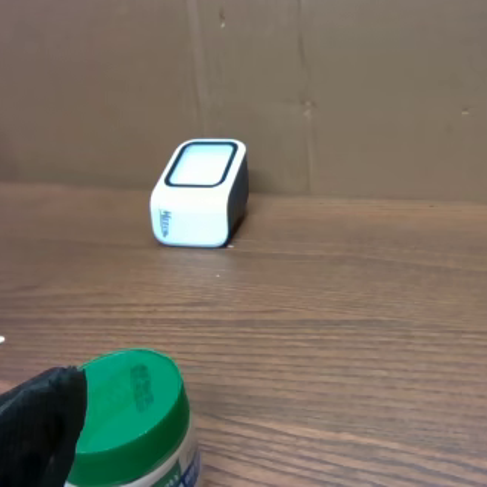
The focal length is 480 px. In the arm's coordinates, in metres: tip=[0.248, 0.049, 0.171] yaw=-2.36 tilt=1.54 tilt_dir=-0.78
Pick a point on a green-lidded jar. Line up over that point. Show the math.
Green-lidded jar: at (136, 444)
Where the gripper would land: below the picture
Gap right in the picture ≈ -0.085 m
Gap up in the picture ≈ 0.075 m
Picture right, in the arm's axes = (cos(yaw), sin(yaw)) = (cos(-2.36), sin(-2.36)) = (-0.710, -0.704)
Picture up, in the arm's axes = (-sin(yaw), cos(yaw)) = (0.704, -0.710)
Move = gap right * picture right + gap up * picture up = -0.085 * (-0.710, -0.704) + 0.075 * (0.704, -0.710) = (0.113, 0.007) m
Target = tip + move = (0.248, 0.049) + (0.113, 0.007) = (0.361, 0.056) m
Distance to move = sqrt(0.113^2 + 0.007^2) = 0.113 m
Lined up to begin with (within 0.02 m)? 0.113 >= 0.02, so no
